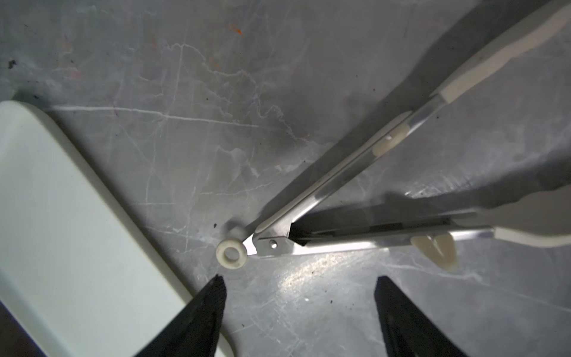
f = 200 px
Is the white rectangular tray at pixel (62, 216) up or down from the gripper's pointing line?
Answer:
down
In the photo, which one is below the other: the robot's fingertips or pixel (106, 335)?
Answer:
pixel (106, 335)
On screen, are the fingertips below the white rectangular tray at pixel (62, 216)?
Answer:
yes
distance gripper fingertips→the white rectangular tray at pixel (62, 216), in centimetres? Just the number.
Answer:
24.8
